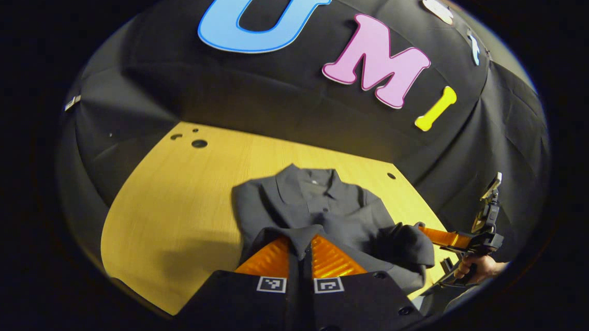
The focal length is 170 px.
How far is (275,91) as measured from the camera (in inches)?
18.06

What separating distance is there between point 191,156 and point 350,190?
46.3 cm

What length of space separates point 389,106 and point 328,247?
60.5 centimetres

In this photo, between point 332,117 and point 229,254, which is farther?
point 332,117

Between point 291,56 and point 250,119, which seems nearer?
point 291,56

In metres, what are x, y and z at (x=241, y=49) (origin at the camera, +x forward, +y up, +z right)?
(0.322, 0.350, -0.146)

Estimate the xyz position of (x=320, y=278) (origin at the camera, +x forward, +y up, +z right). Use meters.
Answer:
(0.069, -0.070, 0.013)

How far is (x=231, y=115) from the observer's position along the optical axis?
0.529m

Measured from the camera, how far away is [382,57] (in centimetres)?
36.0

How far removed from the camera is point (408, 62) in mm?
358

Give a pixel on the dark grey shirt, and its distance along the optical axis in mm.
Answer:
(327, 214), 327 mm

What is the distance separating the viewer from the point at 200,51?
0.989 feet

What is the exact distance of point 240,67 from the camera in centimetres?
37.4

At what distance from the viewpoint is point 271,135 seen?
0.620m

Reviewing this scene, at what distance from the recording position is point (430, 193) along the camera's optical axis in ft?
2.433

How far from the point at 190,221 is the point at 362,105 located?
630 millimetres

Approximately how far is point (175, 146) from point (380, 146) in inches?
31.49

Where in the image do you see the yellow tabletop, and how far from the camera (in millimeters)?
[178, 214], 261 millimeters

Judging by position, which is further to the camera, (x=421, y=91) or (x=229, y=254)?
(x=421, y=91)
